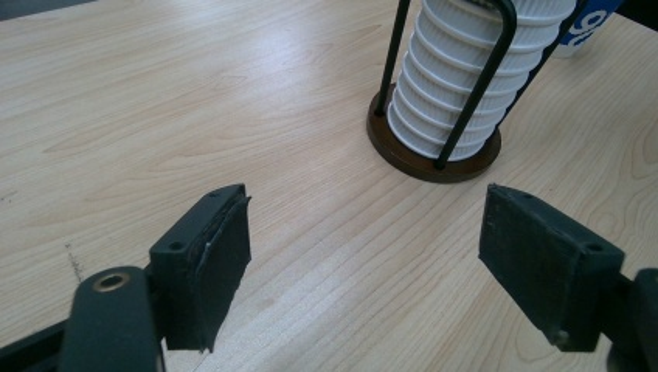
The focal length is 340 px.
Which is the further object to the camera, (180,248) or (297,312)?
(297,312)

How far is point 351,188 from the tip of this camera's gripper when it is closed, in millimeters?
124

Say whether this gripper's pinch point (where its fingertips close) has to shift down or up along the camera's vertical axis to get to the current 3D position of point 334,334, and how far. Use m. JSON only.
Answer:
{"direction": "down", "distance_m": 0.072}

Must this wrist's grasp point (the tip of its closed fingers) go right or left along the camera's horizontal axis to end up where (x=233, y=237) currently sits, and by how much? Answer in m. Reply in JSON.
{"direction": "left", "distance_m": 0.034}

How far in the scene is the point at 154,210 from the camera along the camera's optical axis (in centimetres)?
21.2

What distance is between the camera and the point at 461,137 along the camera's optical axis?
0.744 feet

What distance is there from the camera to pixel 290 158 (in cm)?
24.7

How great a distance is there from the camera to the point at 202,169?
9.21 inches

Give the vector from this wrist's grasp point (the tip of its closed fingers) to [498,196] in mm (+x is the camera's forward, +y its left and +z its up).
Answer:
(-22, -37, 5)

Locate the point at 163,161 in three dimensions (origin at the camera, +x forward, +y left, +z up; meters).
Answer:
(0.234, 0.116, 0.017)

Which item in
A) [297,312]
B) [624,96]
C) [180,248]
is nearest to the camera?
[180,248]

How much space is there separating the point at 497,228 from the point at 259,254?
0.469ft

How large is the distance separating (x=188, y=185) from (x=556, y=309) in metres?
0.212

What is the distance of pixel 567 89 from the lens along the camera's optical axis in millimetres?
336

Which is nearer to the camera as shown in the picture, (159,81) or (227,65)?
(159,81)

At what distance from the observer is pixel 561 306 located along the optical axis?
0.228 ft

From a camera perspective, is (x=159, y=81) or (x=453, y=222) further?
(x=159, y=81)

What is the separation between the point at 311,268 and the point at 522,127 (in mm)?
226

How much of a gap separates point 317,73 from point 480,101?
15.6 centimetres

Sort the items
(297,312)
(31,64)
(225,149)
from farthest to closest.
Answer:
1. (31,64)
2. (225,149)
3. (297,312)

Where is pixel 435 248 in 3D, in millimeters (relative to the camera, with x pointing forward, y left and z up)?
(216, -68, -40)

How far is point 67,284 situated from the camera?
181 mm

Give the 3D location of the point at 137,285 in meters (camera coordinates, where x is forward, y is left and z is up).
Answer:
(0.061, 0.035, -0.018)

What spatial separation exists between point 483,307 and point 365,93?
0.634 feet

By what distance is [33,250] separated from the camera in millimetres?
190

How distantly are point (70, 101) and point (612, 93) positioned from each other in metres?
0.496

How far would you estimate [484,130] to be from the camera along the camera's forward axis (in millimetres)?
229
